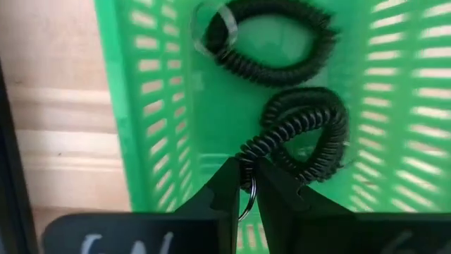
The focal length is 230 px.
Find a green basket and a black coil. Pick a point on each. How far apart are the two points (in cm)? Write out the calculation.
Green basket: pixel (187, 106), depth ≈ 11.8 cm
Black coil: pixel (304, 109), depth ≈ 11.2 cm
Difference in the image plane ≈ 5.9 cm
Depth difference = 11.8 - 11.2 = 0.6 cm
Distance = √(difference in the image plane² + depth difference²) = √(5.9² + 0.6²) = 5.9 cm
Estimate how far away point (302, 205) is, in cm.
6.2
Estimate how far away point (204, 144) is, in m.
0.13
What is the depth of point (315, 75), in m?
0.11
